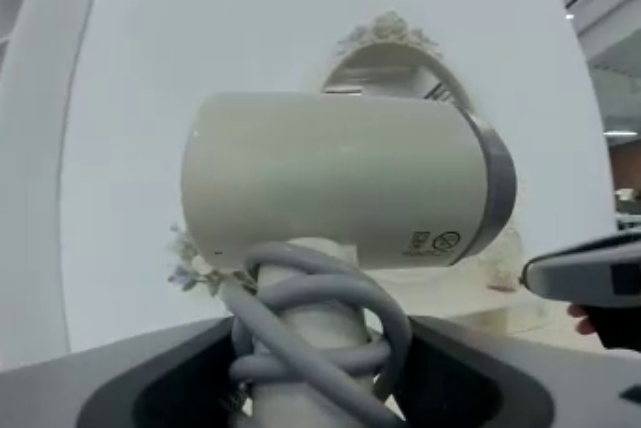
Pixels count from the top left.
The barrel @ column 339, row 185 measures 58 millimeters across.
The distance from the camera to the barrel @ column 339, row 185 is 94 millimeters.
